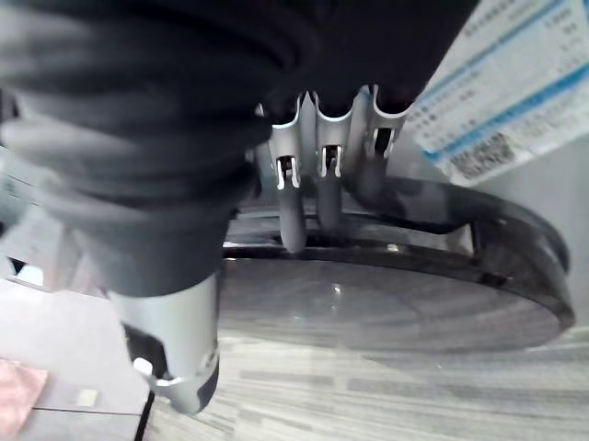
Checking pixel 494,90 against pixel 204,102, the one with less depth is pixel 204,102.
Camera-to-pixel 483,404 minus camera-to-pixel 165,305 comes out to 0.402m.
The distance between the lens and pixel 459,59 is 0.123m.
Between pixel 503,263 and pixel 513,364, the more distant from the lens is pixel 513,364.
